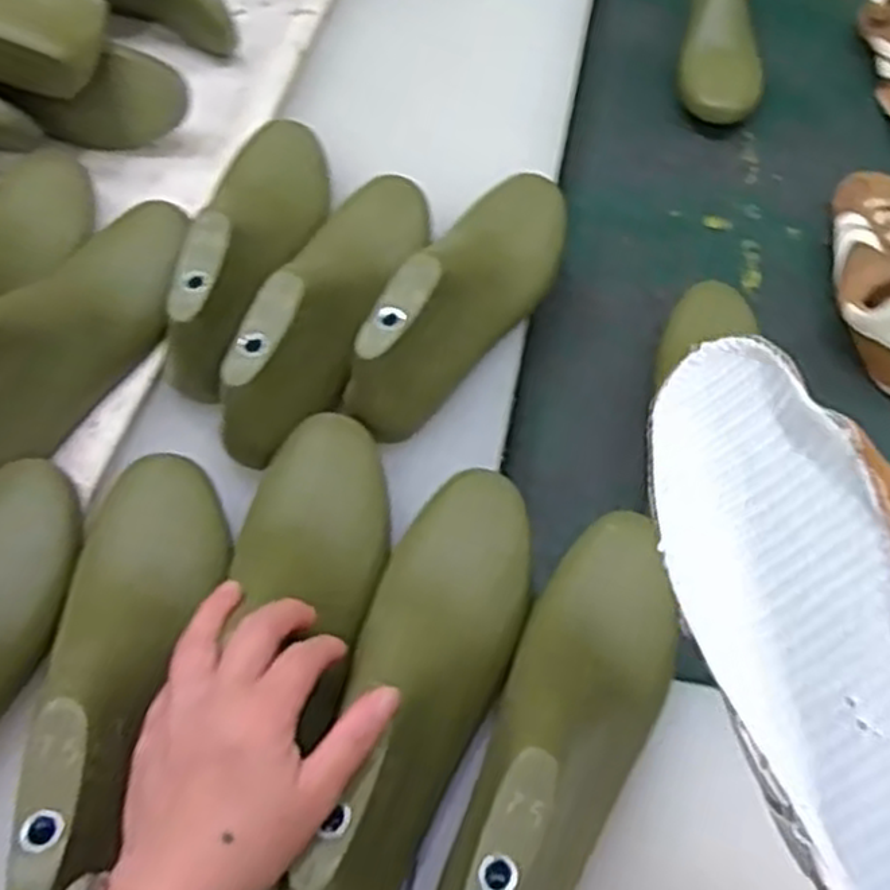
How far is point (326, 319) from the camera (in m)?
0.598
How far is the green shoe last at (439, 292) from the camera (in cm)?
65.3
